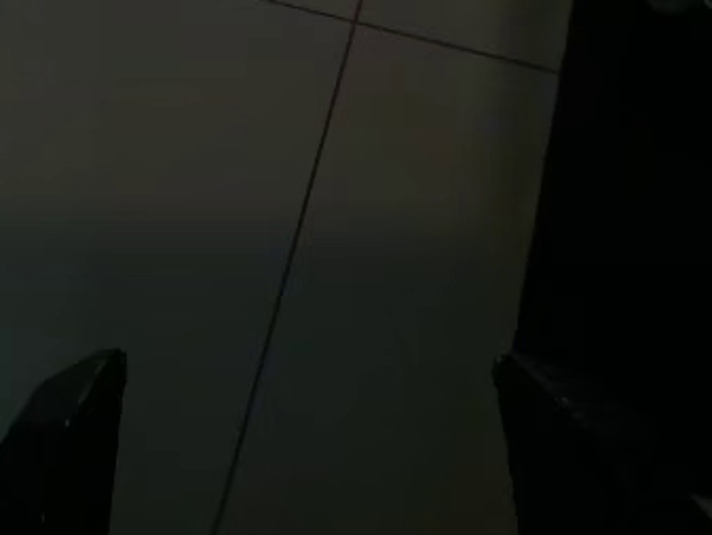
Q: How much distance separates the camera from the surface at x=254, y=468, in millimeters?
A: 726
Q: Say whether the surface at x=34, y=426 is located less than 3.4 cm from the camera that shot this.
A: no
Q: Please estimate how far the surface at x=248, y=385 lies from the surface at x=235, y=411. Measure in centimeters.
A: 2.5
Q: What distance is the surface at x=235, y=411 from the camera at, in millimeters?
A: 741
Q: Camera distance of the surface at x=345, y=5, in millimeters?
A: 889
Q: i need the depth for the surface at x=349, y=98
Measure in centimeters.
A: 85.9
